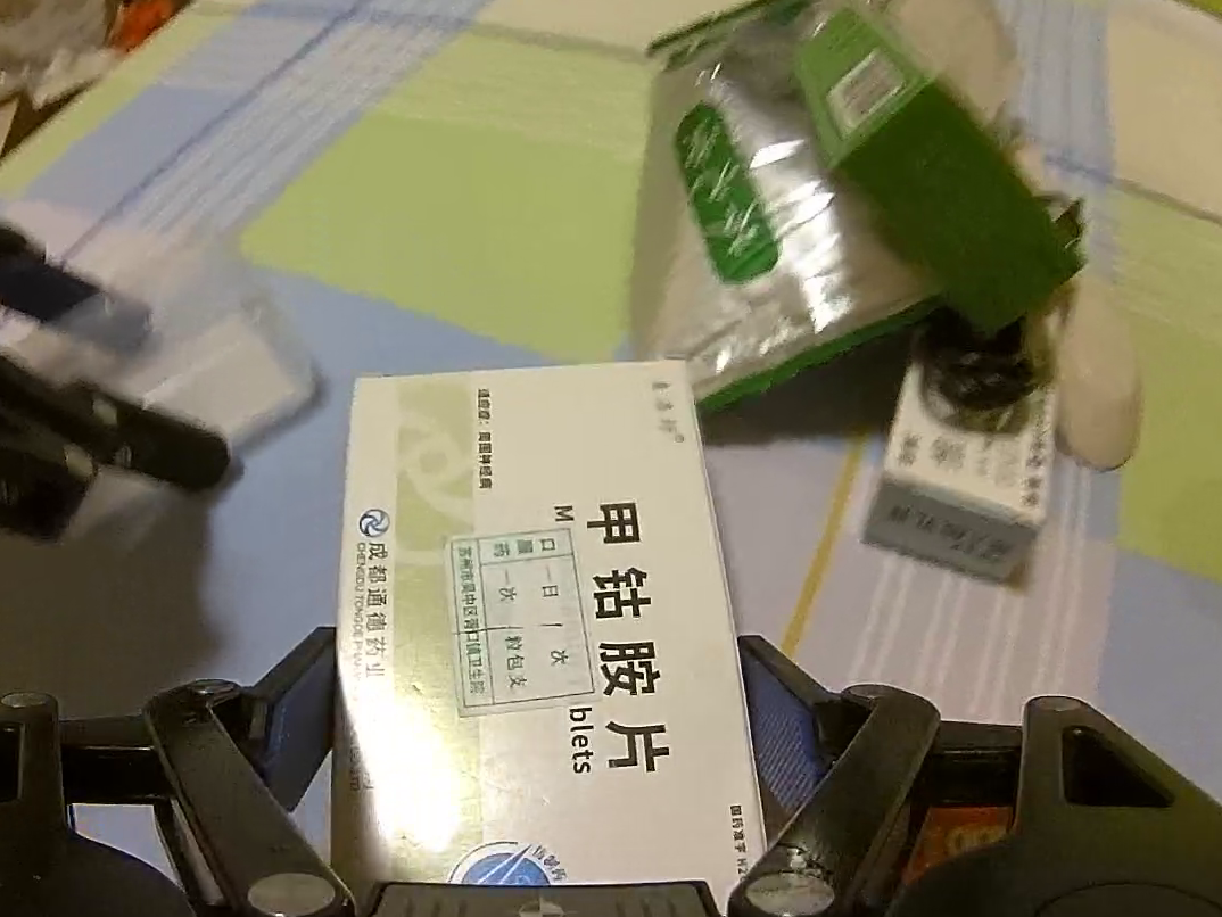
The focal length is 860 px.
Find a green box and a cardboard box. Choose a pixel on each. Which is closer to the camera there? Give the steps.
Green box: pixel (942, 184), depth ≈ 15.0 cm
Cardboard box: pixel (538, 642), depth ≈ 12.4 cm
Depths: 12.4 < 15.0
Closer to the camera: cardboard box
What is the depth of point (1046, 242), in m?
0.15
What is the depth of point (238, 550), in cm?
20.4
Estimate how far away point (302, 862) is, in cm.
6.2
